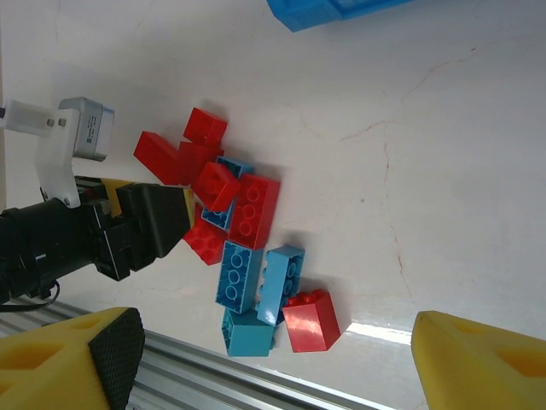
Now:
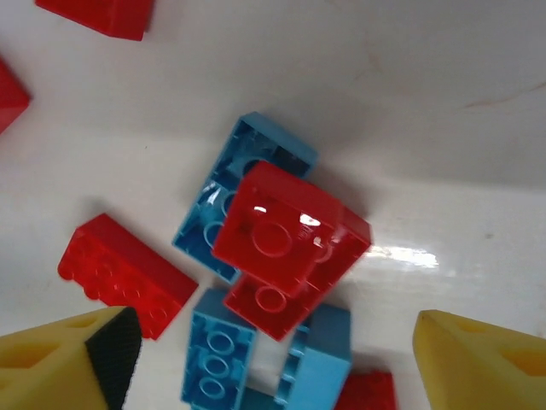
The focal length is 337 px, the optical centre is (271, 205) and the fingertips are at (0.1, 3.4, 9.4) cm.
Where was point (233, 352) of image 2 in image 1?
[242, 266]
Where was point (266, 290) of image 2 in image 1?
[243, 224]
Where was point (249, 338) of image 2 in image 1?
[248, 254]
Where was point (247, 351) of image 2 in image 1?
[248, 264]
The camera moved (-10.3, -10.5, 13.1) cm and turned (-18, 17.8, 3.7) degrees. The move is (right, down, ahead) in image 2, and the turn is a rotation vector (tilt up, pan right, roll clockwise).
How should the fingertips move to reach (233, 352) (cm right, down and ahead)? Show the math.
Match in image 1: (242, 266)
Lens distortion: small
With the camera's turn undone = (242, 266) rotated by (18, -17.8, -3.7) degrees = (131, 164)
Disparity in y = 164 - 352 = -188 px
Pixels from centre = 164 - 205 = -41 px
Depth = (focal length * move down - pixels from centre * move ahead) / disparity = (337 * (-10.5) - (-41) * 13.1) / (-188) = (-3538.5 - (-537.1)) / (-188) = -3001.4 / (-188) = 16.0 cm
Right of the camera = (x - centre x) * depth / focal length = (233 - 271) * 16.0 / 337 = -1.8 cm
Down from the camera = (y - centre y) * depth / focal length = (352 - 205) * 16.0 / 337 = 7.0 cm
Offset = (right, down, depth) - fingertips = (-1.8, 7.0, 16.0) - (0.1, 3.4, 9.4) = (-1.9, 3.6, 6.6) cm
If I closed now, would that point be between the fingertips? no
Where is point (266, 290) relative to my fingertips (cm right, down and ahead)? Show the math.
Match in image 1: (243, 224)
Lens distortion: small
With the camera's turn undone = (243, 224) rotated by (18, -17.8, -3.7) degrees = (125, 118)
Disparity in y = 118 - 290 = -172 px
Pixels from centre = 118 - 205 = -87 px
Depth = (focal length * move down - pixels from centre * move ahead) / disparity = (337 * (-10.5) - (-87) * 13.1) / (-172) = (-3538.5 - (-1139.7)) / (-172) = -2398.8 / (-172) = 13.9 cm
Right of the camera = (x - centre x) * depth / focal length = (266 - 271) * 13.9 / 337 = -0.2 cm
Down from the camera = (y - centre y) * depth / focal length = (290 - 205) * 13.9 / 337 = 3.5 cm
Offset = (right, down, depth) - fingertips = (-0.2, 3.5, 13.9) - (0.1, 3.4, 9.4) = (-0.3, 0.1, 4.5) cm
If I closed now, would that point be between the fingertips? no
